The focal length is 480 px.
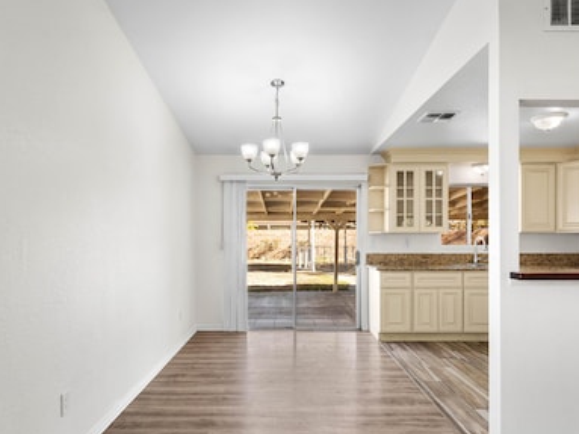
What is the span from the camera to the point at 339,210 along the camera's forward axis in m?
7.08

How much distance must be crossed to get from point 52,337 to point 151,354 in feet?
6.37

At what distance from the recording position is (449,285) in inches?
229

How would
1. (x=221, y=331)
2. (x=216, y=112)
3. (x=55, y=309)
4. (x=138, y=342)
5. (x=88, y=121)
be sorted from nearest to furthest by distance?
(x=55, y=309), (x=88, y=121), (x=138, y=342), (x=216, y=112), (x=221, y=331)

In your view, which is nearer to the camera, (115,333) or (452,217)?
(115,333)

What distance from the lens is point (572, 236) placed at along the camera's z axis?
20.6ft

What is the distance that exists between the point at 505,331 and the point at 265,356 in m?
2.95

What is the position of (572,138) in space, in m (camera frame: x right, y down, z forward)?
(3.25, -0.90, 5.56)

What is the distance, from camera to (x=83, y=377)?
9.19 feet

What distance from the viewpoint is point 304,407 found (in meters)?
3.51

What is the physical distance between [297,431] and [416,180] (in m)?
3.98

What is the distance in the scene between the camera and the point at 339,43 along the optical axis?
12.9 ft

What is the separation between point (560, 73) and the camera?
271cm

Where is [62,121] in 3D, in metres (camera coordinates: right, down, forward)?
(-1.24, -0.52, 2.60)

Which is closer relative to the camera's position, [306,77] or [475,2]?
[475,2]

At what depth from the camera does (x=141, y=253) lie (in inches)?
158

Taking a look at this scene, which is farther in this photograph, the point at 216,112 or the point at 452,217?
the point at 452,217

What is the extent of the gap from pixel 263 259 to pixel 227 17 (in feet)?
13.9

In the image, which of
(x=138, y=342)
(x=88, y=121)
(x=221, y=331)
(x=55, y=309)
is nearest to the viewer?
(x=55, y=309)

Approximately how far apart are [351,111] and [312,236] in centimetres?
254

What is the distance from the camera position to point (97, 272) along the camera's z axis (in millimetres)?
3035

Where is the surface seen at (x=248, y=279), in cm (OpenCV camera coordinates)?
(-59, 90, 684)

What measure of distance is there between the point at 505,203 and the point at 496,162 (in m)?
0.23
